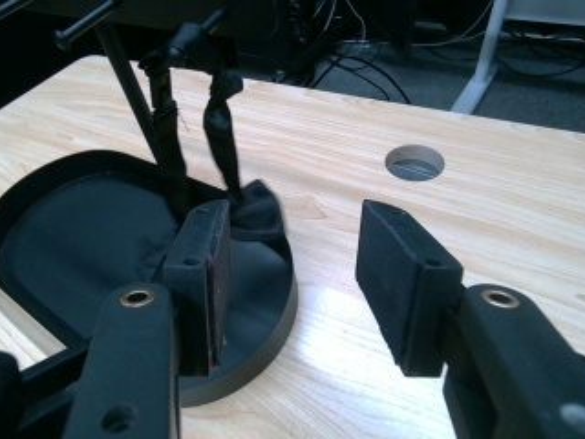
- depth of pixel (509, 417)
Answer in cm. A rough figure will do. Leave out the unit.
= 5
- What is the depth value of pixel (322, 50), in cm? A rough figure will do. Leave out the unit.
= 176
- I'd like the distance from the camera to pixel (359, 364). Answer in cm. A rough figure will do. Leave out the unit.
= 24
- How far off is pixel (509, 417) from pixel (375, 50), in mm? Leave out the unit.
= 1971
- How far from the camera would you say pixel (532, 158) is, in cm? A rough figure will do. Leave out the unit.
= 35
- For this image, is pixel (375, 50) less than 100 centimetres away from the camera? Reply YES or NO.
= NO
